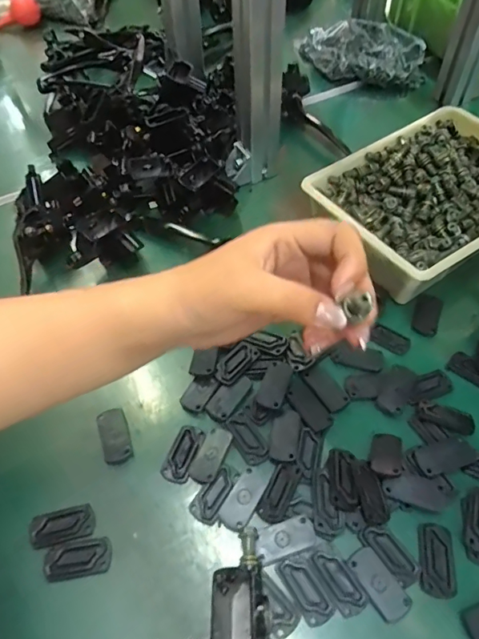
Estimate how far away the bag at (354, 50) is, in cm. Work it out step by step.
Edges: (299, 45), (424, 60)
Actual size ≈ 20.0 cm
Size in the image = √((424 − 299)² + (60 − 45)²) = 126 px
Focal length ≈ 460 px
Distance from the camera = focal length × actual size ÷ size in the image = 460 × 20.0 ÷ 126 = 73.0 cm
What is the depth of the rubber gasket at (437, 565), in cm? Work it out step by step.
Edges: (436, 524), (438, 598)
Actual size ≈ 5.6 cm
Size in the image = √((438 − 436)² + (598 − 524)²) = 74 px
Distance from the camera = focal length × actual size ÷ size in the image = 460 × 5.6 ÷ 74 = 34.8 cm
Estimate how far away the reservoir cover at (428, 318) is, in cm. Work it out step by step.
Edges: (431, 295), (421, 335)
Actual size ≈ 4.3 cm
Size in the image = √((431 − 421)² + (335 − 295)²) = 41 px
Distance from the camera = focal length × actual size ÷ size in the image = 460 × 4.3 ÷ 41 = 48.2 cm
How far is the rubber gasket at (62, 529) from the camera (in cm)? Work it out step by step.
Edges: (29, 535), (95, 518)
Actual size ≈ 5.4 cm
Size in the image = √((95 − 29)² + (535 − 518)²) = 68 px
Distance from the camera = focal length × actual size ÷ size in the image = 460 × 5.4 ÷ 68 = 36.5 cm
